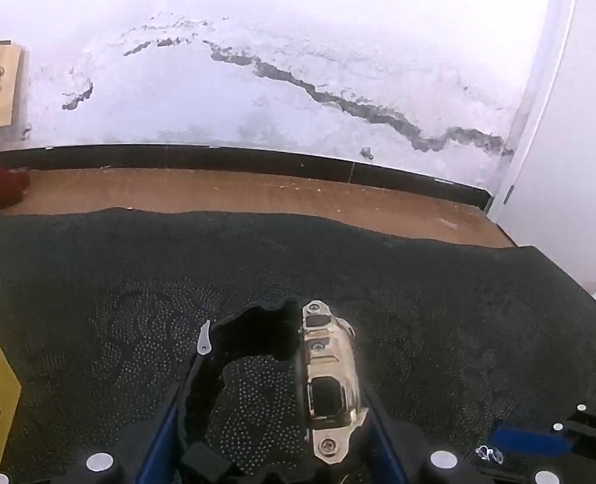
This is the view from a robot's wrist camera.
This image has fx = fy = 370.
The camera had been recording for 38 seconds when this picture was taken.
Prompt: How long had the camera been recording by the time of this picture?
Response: It had been recording for 38 seconds.

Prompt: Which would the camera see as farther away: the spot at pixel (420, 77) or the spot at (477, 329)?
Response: The spot at pixel (420, 77)

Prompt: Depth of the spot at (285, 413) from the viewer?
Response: 19.6 centimeters

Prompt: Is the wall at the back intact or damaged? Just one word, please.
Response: Damaged

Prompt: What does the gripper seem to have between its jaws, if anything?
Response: It seems to have a curved black piece with a shiny gold-coloured metal part on one side.

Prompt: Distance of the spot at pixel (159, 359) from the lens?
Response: 20.6 centimeters

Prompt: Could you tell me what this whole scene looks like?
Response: A dark, textured cloth or mat fills the foreground, with a black and gold-coloured object at the gripper in the middle. Behind it are a strip of brown surface, a dark skirting band and a pale wall with long cracks. Parts of a yellow object and a red object peek in from the left edge.

